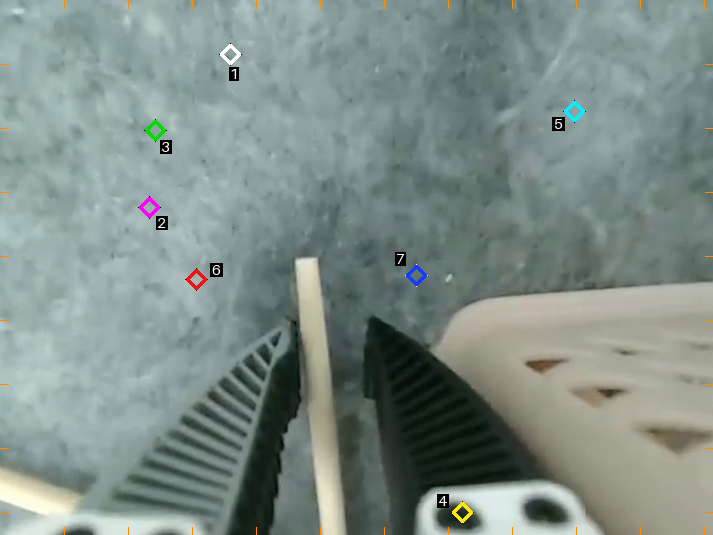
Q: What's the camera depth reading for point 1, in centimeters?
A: 12.6 cm
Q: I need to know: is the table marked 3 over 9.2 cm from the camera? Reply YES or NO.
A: YES
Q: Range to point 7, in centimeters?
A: 14.1 cm
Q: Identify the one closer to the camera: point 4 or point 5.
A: point 4
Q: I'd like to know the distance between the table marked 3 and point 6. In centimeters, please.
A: 3.6 cm
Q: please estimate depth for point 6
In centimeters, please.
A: 13.3 cm
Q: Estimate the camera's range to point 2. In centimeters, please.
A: 12.9 cm
